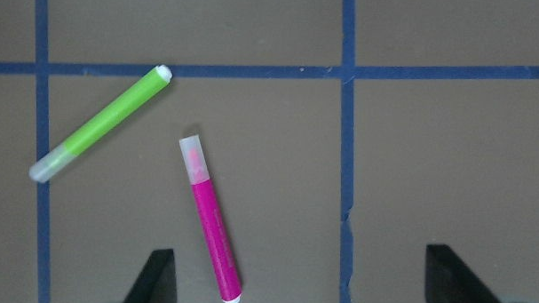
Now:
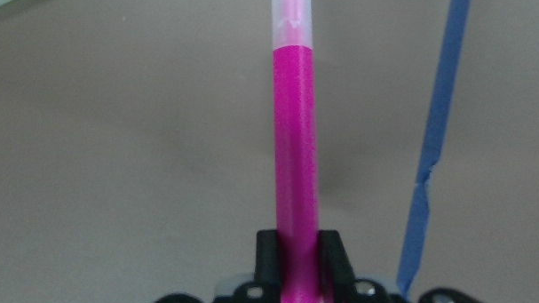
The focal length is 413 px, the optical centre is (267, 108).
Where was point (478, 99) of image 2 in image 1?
[368, 163]
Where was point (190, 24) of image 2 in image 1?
[180, 152]
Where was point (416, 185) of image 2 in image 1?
[341, 222]
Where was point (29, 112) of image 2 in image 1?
[97, 224]
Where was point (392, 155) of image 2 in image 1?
[320, 208]
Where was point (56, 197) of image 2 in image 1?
[125, 271]
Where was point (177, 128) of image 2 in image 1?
[186, 217]
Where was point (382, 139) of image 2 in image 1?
[312, 200]
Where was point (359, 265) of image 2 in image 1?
[312, 277]
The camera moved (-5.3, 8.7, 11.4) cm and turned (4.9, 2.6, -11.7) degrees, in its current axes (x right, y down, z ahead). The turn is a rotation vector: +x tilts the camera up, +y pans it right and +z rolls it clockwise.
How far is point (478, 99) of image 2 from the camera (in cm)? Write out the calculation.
Same point in image 1: (368, 163)
Lens distortion: small
Corrected for the turn = (368, 163) rotated by (-4.9, -2.6, 11.7) degrees = (333, 216)
Shift in x = 333 - 478 = -145 px
Pixels from centre = 333 - 267 = 66 px
Depth = (focal length × move right - pixels from centre × move ahead) / shift = (413 × (-5.3) - 66 × 11.4) / (-145) = (-2188.9 - 752.4) / (-145) = -2941.3 / (-145) = 20.3 cm
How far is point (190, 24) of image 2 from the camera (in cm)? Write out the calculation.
Same point in image 1: (180, 152)
Lens distortion: small
Corrected for the turn = (180, 152) rotated by (-4.9, -2.6, 11.7) degrees = (148, 168)
Shift in y = 168 - 24 = 144 px
Pixels from centre = 168 - 108 = 60 px
Depth = (focal length × move down - pixels from centre × move ahead) / shift = (413 × 8.7 - 60 × 11.4) / 144 = (3593.1 - 684) / 144 = 2909.1 / 144 = 20.2 cm
